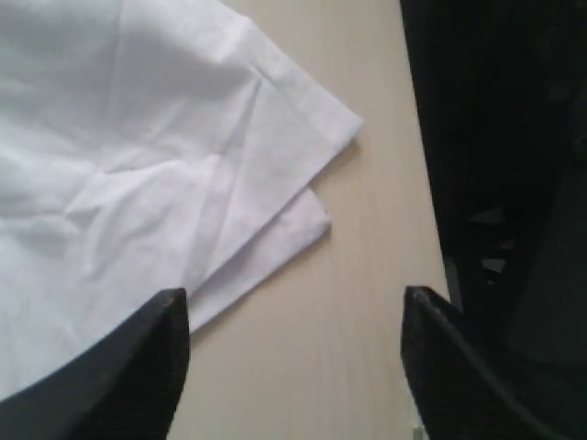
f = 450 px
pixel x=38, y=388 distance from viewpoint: 7 cm
